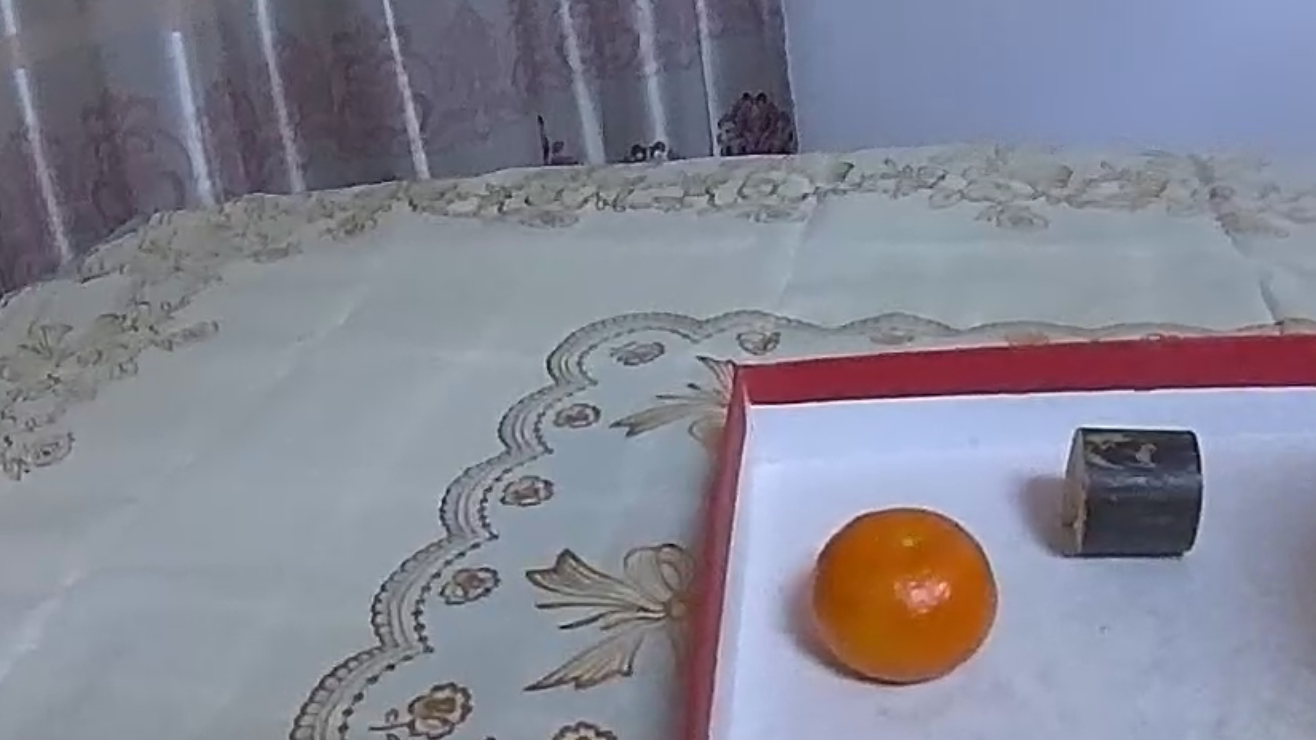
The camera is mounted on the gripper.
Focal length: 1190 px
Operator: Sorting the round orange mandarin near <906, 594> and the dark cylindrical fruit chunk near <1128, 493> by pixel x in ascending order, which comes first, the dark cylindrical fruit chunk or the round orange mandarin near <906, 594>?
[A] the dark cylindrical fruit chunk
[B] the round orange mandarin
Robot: B
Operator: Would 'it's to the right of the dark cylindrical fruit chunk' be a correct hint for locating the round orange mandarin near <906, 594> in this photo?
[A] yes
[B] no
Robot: B
